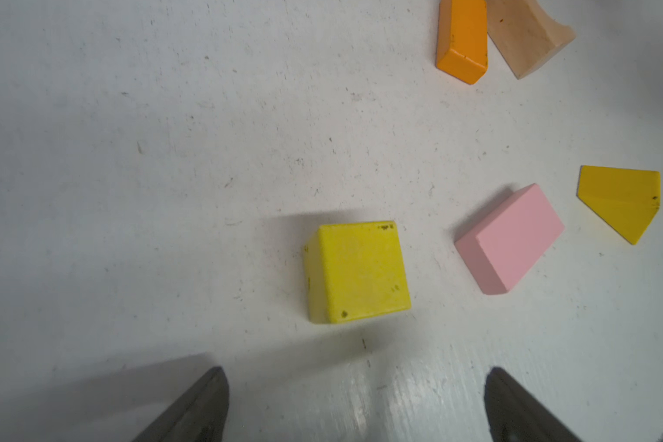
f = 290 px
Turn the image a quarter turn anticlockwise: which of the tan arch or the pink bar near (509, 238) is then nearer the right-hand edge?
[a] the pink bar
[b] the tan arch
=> a
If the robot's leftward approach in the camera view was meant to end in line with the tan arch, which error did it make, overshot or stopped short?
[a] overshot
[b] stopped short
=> a
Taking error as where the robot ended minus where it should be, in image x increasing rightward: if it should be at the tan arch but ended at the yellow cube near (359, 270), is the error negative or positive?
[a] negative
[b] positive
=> a
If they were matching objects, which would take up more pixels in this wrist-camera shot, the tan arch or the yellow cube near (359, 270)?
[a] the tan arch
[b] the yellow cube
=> b
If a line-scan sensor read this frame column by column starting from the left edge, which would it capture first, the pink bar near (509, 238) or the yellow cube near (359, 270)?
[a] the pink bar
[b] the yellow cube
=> b
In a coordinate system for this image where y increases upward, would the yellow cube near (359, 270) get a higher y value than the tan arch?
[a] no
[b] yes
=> a
